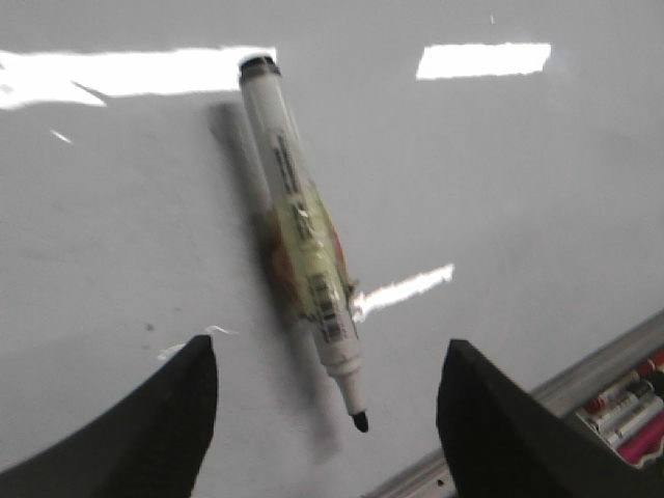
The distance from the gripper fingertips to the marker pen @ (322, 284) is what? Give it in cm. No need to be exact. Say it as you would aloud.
six centimetres

